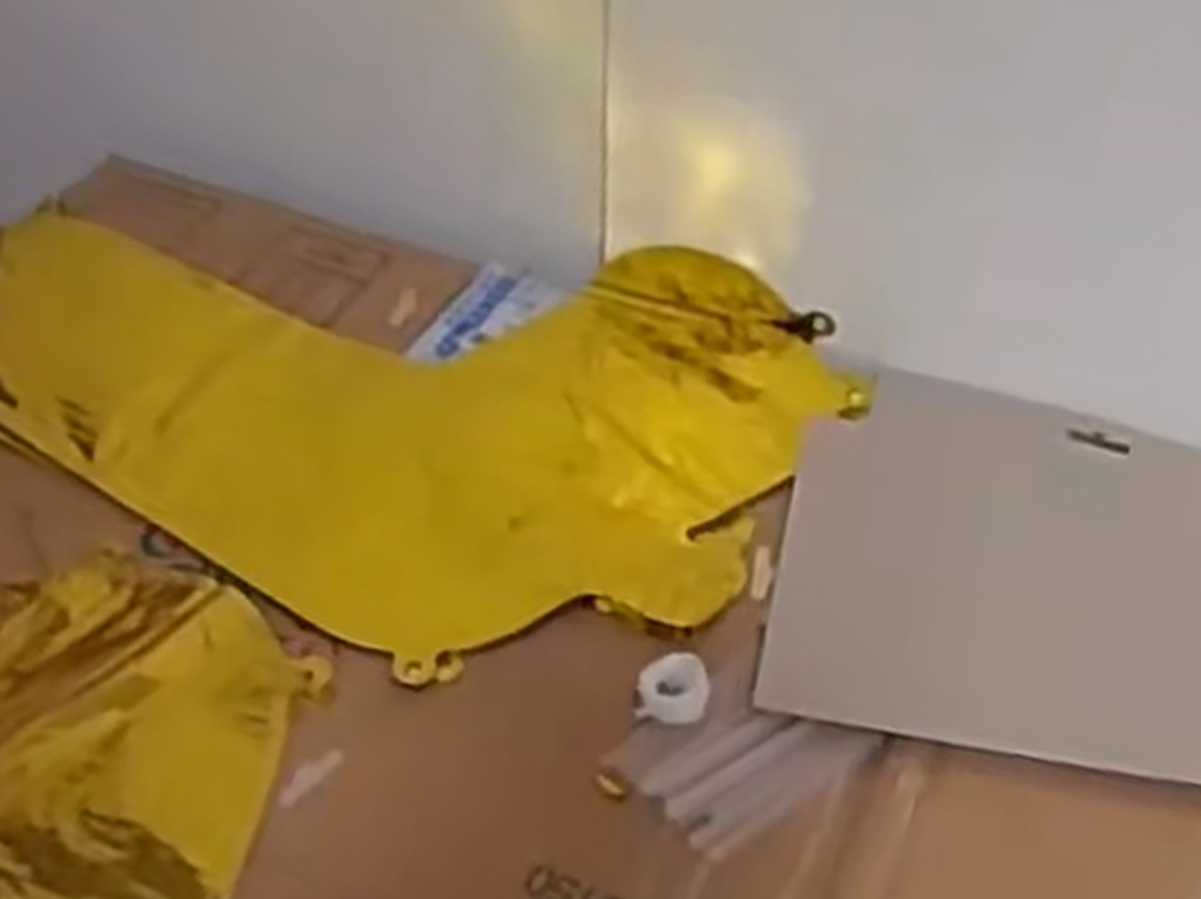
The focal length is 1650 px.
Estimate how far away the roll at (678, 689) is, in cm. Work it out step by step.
Endpoints: (635, 689), (712, 689)
Actual span ≈ 2.7 cm
Span in pixels = 712 − 635 = 77 px
Depth = focal length × actual span ÷ span in pixels = 1650 × 2.7 ÷ 77 = 57.9 cm
